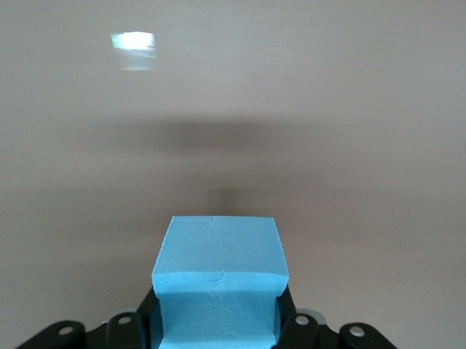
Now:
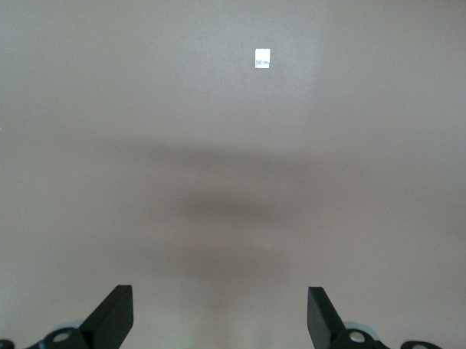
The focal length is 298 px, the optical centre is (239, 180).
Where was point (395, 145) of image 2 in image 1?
[388, 187]
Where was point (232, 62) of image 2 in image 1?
[68, 71]
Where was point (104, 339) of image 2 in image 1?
on the gripper
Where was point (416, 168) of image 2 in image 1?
[424, 219]
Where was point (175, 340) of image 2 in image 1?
out of view
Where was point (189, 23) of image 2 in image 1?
out of view
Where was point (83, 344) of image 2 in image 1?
on the gripper
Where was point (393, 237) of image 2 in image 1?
[395, 322]
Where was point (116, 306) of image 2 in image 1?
on the gripper
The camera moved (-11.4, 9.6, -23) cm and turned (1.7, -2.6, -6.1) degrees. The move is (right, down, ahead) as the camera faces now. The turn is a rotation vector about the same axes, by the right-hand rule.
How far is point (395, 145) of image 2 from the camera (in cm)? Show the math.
In image 1: (388, 187)
Lens distortion: small
With the camera's turn undone = (388, 187) rotated by (-1.7, 2.6, 6.1) degrees = (403, 213)
Disparity in y = 213 - 145 = 68 px
Pixels from centre = 213 - 180 = 33 px
Depth = (focal length * move down - pixels from centre * move ahead) / disparity = (298 * 9.6 - 33 * (-23)) / 68 = (2860.8 - (-759)) / 68 = 3619.8 / 68 = 53.2 cm
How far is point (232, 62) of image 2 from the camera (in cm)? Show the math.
In image 1: (68, 71)
Lens distortion: small
With the camera's turn undone = (68, 71) rotated by (-1.7, 2.6, 6.1) degrees = (99, 67)
Disparity in x = 99 - 232 = -133 px
Pixels from centre = 99 - 239 = -140 px
Depth = (focal length * move right - pixels from centre * move ahead) / disparity = (298 * (-11.4) - (-140) * (-23)) / (-133) = (-3397.2 - 3220) / (-133) = -6617.2 / (-133) = 49.8 cm
